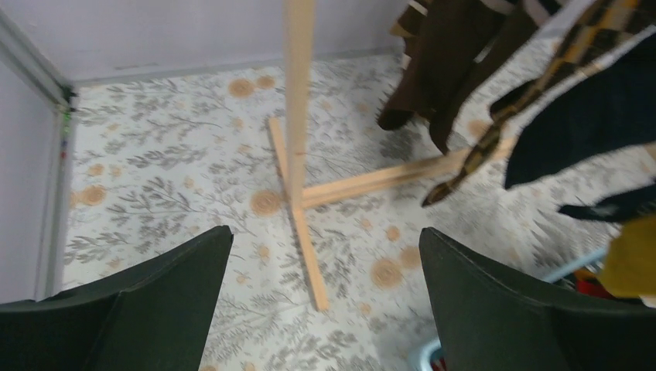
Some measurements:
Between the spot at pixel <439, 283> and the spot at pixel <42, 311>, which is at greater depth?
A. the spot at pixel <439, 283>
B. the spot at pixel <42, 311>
A.
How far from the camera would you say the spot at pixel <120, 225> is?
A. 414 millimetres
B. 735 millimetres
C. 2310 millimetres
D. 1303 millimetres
A.
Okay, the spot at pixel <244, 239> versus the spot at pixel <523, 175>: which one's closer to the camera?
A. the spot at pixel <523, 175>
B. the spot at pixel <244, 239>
A.
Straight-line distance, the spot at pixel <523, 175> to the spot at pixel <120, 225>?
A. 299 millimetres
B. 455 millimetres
B.
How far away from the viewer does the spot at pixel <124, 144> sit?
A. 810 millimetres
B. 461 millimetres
B.
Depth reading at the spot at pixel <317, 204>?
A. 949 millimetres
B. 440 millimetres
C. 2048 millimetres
B.
